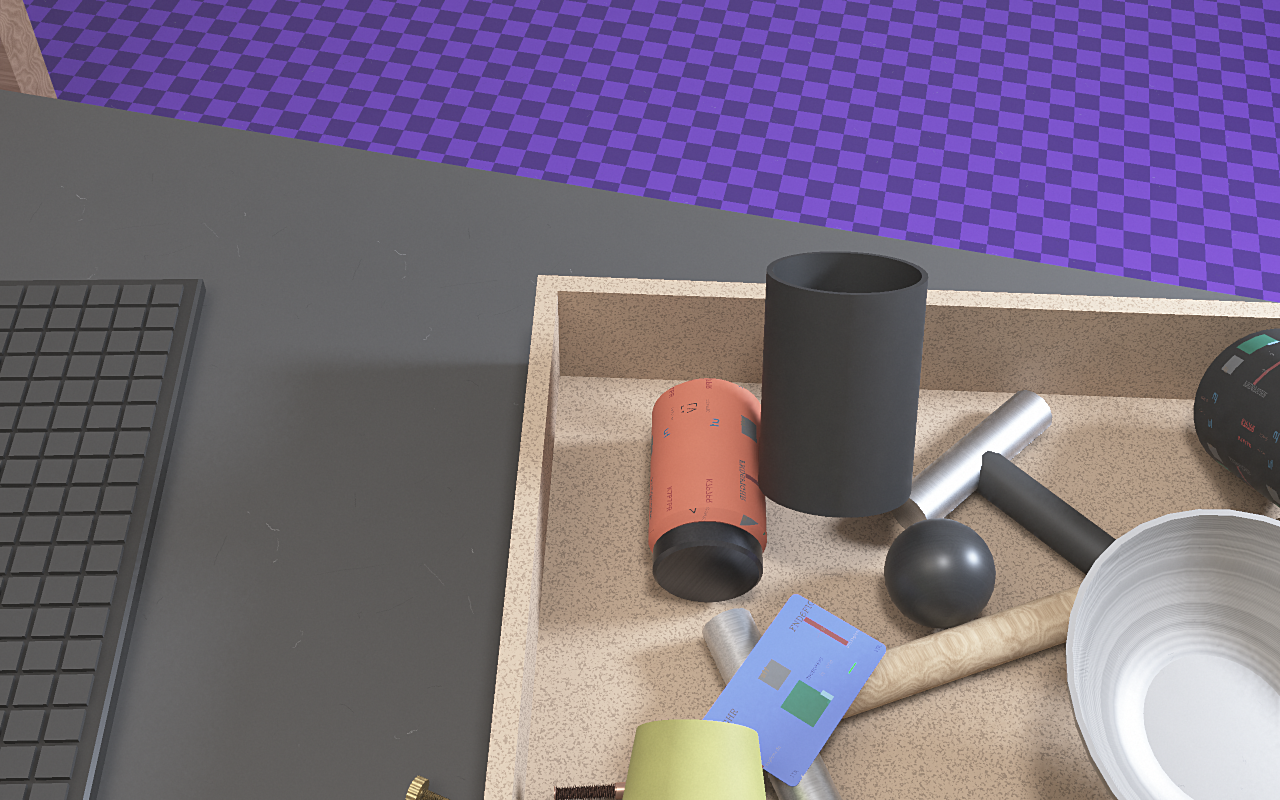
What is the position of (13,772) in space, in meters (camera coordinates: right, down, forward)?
(-0.292, 0.174, 0.680)

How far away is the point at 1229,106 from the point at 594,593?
1.658 metres

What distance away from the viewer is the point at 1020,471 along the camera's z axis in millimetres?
795

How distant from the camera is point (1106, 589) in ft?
2.172

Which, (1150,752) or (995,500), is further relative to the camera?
(995,500)

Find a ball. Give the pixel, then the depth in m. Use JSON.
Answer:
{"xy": [939, 573], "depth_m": 0.717}

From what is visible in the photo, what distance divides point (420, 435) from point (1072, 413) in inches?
14.95

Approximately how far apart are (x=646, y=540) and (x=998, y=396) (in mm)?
234

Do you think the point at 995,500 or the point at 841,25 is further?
the point at 841,25

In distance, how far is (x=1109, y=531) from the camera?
2.627ft

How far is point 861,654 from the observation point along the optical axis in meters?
0.709

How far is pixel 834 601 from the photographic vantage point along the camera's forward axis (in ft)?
2.518

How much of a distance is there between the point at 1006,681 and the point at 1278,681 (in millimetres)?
127

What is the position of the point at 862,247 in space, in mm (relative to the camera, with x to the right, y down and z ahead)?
(144, -99, 944)

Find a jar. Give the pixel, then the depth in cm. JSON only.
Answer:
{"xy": [706, 491], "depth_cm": 73.6}

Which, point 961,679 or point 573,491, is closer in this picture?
point 961,679

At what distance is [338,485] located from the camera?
81.1 cm

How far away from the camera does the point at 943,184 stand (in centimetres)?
195.9

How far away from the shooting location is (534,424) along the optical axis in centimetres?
74.7
